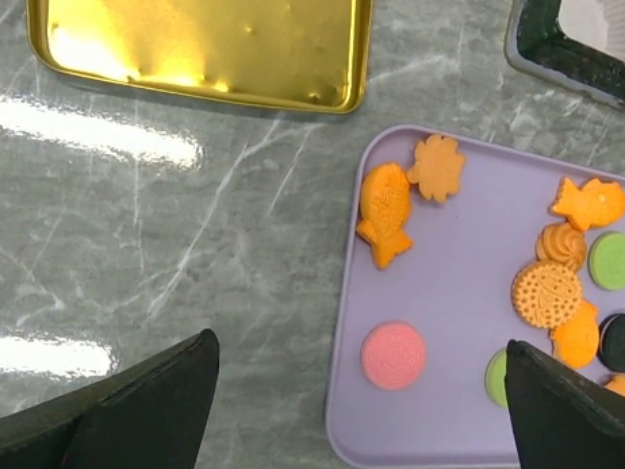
If the gripper must move toward the flat gold lid, should it shift right or left in this view?
[A] right
[B] left
[B]
If a curtain were drawn across the photo starting from the right edge, would the flat gold lid be hidden before the centre is?
[A] yes
[B] no
[B]
